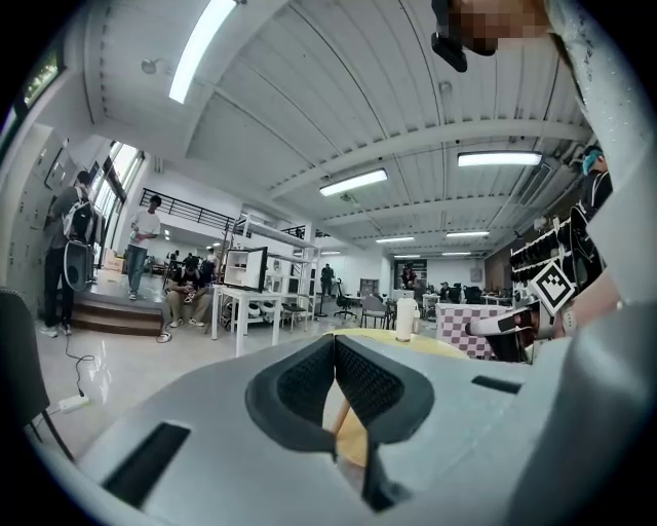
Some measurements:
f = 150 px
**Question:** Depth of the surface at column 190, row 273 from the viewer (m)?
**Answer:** 2.037 meters or so.

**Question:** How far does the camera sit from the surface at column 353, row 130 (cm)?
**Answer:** 166.9 centimeters.

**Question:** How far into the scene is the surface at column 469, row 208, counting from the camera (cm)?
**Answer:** I'd estimate 256.4 centimeters.

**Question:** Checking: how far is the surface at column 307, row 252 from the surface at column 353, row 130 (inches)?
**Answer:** roughly 120.0 inches

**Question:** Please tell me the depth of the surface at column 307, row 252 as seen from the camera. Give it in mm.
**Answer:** Its depth is about 4171 millimeters.

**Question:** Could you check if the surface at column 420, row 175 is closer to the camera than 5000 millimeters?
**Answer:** Yes

